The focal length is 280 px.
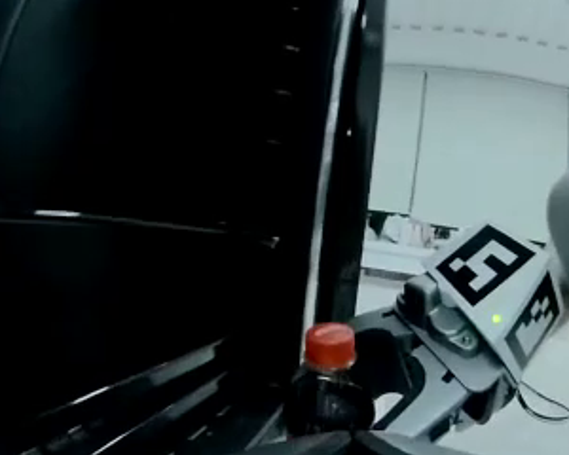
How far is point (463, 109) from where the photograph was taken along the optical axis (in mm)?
2955

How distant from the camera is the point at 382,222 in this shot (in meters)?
3.263

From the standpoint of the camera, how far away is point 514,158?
2667mm

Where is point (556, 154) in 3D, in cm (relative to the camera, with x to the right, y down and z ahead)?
(306.1, -103.2, 242.8)

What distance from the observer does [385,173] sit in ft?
10.838

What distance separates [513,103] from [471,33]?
974mm

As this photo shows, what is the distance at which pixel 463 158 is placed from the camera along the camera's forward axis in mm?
2935

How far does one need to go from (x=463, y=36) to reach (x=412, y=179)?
73.83 inches

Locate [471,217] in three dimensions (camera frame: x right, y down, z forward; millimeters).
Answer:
(2095, -190, 2837)

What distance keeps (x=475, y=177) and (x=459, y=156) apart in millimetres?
307

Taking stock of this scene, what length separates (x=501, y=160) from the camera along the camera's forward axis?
273.6 cm

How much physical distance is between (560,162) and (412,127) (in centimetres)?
184.3

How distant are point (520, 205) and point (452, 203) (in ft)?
2.693

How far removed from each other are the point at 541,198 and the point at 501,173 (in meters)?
0.561

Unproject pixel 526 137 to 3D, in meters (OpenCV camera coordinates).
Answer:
(2.723, -1.209, 2.613)

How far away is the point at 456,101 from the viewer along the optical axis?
9.825 ft

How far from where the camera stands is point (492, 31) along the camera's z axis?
2.512 metres

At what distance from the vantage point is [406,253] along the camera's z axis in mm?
2875
